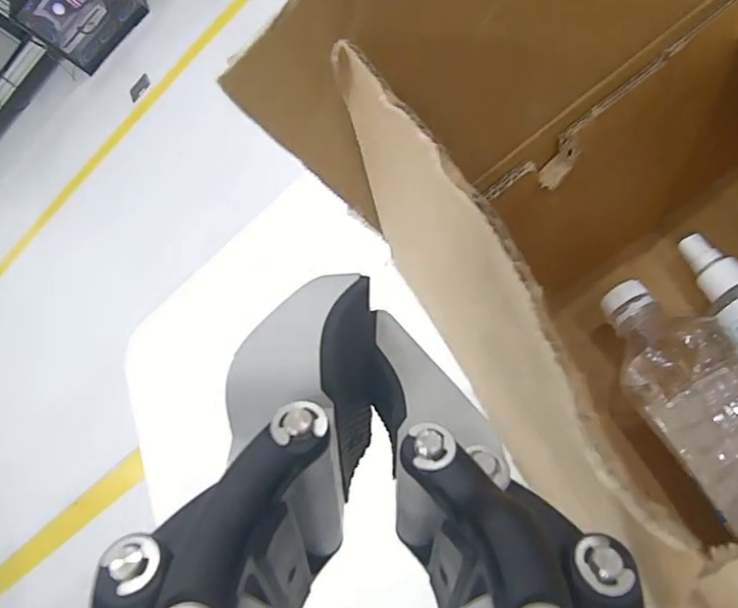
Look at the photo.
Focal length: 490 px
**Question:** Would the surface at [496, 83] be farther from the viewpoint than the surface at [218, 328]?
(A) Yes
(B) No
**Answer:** B

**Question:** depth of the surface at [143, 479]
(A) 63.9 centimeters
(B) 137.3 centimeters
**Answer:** B

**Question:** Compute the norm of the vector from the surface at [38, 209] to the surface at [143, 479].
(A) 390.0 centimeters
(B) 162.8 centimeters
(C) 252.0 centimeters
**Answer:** B

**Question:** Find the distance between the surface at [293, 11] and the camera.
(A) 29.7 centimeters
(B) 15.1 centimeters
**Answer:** B

